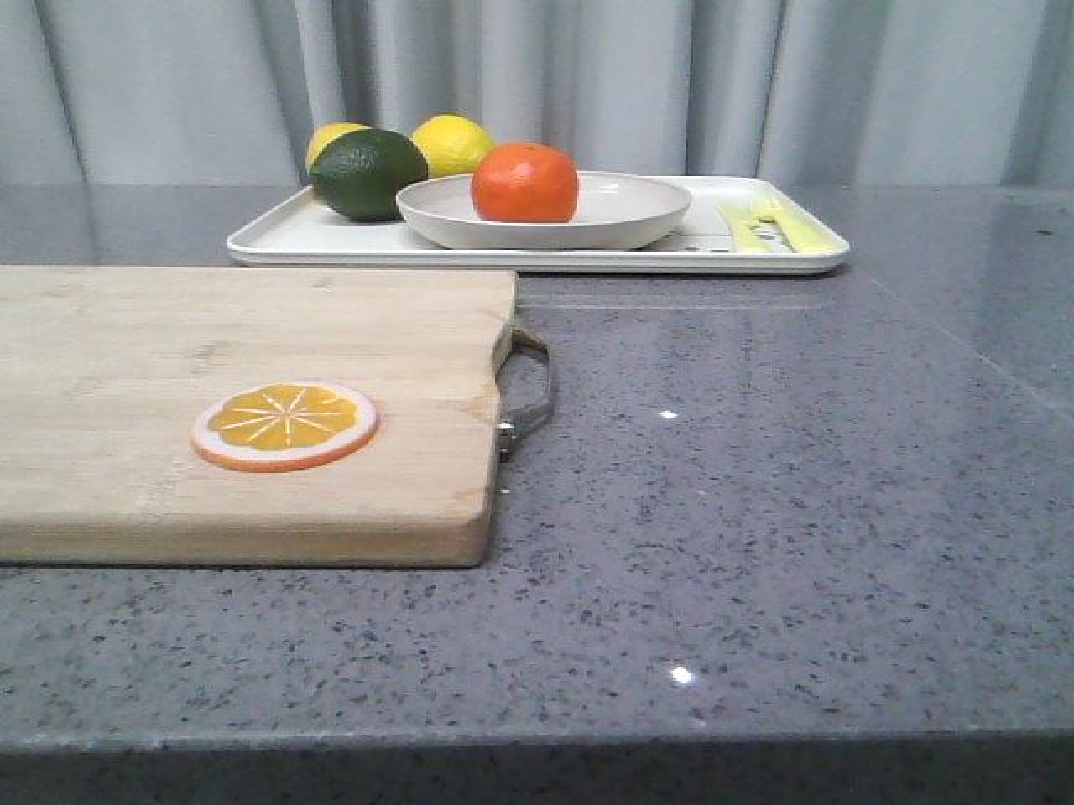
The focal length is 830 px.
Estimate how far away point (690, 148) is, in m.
0.787
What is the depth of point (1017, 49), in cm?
72.7
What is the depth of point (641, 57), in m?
0.719
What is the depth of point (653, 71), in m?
0.720
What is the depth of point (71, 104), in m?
0.741
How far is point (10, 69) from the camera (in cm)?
70.1
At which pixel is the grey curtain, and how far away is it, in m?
(94, 93), 0.744 m
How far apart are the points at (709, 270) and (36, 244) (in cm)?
63.4
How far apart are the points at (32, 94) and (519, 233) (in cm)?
51.9
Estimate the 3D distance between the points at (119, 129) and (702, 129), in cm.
53.5
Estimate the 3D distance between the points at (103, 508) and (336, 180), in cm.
39.1
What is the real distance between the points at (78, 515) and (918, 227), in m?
0.797
